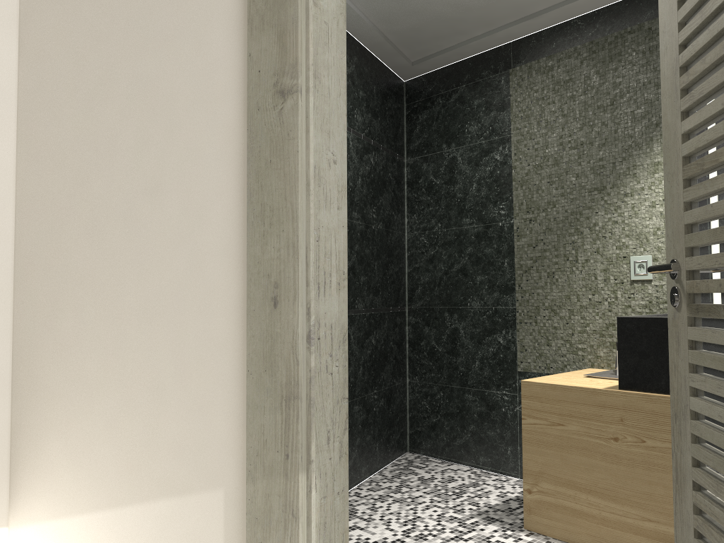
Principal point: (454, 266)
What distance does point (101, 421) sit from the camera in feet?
5.12

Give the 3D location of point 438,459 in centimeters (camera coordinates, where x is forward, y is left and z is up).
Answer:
(436, 12, -136)

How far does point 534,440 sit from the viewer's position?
3.02 meters

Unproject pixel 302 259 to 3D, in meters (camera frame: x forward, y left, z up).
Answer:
(1.27, 0.31, 0.02)

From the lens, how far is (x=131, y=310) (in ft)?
4.99

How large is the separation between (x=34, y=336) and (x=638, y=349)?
2.19 metres

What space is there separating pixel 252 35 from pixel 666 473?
2240 millimetres

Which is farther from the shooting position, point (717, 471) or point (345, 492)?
point (717, 471)

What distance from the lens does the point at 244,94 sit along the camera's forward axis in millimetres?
1374

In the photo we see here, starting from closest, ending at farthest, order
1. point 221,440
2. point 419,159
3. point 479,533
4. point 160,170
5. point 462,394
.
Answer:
point 221,440, point 160,170, point 479,533, point 462,394, point 419,159

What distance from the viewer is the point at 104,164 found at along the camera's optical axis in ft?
5.22

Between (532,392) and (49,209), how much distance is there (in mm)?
2148

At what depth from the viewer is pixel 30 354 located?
1711mm

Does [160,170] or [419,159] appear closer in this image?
[160,170]

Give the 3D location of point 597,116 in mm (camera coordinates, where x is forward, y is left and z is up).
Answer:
(3549, -819, 865)

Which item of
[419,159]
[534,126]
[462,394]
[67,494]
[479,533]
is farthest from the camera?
[419,159]

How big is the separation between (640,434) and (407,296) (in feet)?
7.76

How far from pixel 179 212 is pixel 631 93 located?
2.67m

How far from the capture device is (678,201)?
1815 mm

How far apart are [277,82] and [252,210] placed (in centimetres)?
28

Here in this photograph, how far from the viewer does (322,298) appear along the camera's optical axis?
50.6 inches

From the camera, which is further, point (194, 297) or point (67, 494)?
point (67, 494)

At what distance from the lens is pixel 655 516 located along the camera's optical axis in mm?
2578
